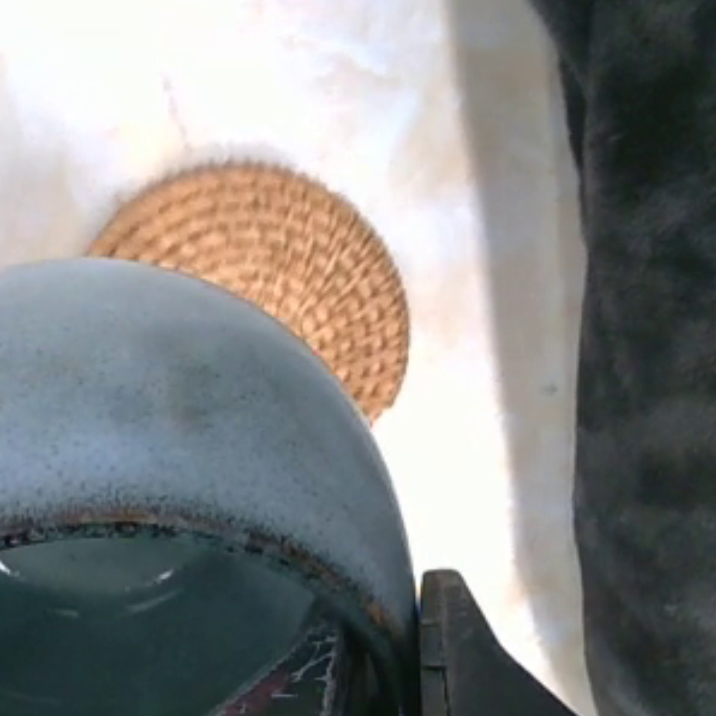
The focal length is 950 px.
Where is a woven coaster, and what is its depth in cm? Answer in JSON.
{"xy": [253, 229], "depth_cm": 26.4}
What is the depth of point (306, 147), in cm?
26.4
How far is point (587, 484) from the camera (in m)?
0.300
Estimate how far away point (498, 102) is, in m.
0.277
